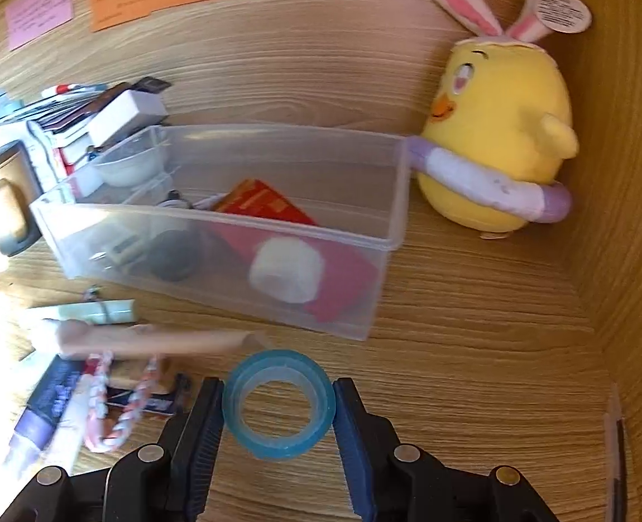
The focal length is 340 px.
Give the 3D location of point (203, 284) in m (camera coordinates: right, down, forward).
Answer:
(-0.073, 0.014, 0.205)

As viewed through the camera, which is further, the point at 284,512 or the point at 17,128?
the point at 17,128

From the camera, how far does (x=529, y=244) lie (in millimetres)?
287

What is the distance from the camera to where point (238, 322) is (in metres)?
0.21

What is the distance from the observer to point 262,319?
0.692 ft

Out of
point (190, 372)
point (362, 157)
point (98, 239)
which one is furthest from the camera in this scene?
point (362, 157)

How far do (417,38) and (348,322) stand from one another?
0.31 m

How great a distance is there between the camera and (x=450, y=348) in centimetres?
19.5

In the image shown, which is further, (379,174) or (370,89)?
(370,89)

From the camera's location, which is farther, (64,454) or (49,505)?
(64,454)

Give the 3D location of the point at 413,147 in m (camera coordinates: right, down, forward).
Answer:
(0.073, -0.089, 0.251)

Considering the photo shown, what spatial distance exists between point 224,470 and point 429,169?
22.9 centimetres

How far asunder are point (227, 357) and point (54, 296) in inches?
6.88

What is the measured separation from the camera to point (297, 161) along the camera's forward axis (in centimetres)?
30.5

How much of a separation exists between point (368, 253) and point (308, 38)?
0.29 m

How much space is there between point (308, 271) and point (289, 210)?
91mm

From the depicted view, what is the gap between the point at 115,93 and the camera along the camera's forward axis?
1.010 ft

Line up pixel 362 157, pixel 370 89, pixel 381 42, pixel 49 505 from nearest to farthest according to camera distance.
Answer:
pixel 49 505, pixel 362 157, pixel 381 42, pixel 370 89

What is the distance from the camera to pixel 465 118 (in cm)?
22.8

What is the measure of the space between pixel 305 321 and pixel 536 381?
15.2 centimetres

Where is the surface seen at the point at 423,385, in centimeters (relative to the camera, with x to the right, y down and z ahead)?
(5.8, 6.6, 17.5)

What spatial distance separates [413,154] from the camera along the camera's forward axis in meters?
0.25

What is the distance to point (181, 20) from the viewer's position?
30.7cm
